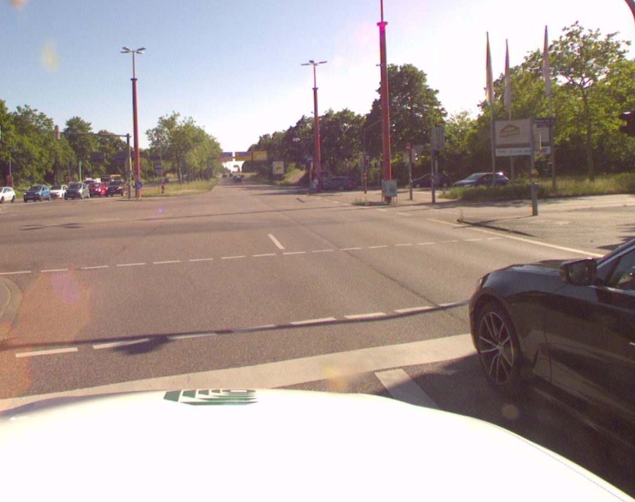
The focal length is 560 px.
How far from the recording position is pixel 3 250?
39.0ft

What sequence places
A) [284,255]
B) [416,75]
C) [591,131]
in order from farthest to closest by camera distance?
1. [416,75]
2. [591,131]
3. [284,255]

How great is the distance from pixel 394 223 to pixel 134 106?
110ft

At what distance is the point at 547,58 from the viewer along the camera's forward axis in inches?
1416

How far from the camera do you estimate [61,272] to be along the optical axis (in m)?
9.18

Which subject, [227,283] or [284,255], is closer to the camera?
[227,283]

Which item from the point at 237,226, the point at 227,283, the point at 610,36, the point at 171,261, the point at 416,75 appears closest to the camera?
the point at 227,283

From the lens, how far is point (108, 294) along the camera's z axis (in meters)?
7.50

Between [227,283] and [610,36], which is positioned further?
[610,36]

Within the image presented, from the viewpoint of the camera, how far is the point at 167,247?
1256 cm

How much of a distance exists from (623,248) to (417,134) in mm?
64719

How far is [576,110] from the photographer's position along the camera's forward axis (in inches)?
1571

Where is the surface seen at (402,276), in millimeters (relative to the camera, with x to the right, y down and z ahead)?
(1192, 354, 9178)

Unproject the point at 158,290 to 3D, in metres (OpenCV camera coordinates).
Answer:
(-2.29, 0.56, 7.86)

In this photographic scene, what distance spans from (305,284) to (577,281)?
5180 mm

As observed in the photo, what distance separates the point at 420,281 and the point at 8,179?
228 ft

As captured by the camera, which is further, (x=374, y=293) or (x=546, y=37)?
(x=546, y=37)

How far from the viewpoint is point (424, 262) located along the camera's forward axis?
1077 cm

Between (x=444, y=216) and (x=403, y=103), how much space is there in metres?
46.6

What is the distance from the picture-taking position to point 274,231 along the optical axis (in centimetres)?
1646

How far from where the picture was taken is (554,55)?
132ft

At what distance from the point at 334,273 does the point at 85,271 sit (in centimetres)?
425

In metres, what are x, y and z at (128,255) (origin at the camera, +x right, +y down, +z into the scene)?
(-3.94, 0.13, 11.19)
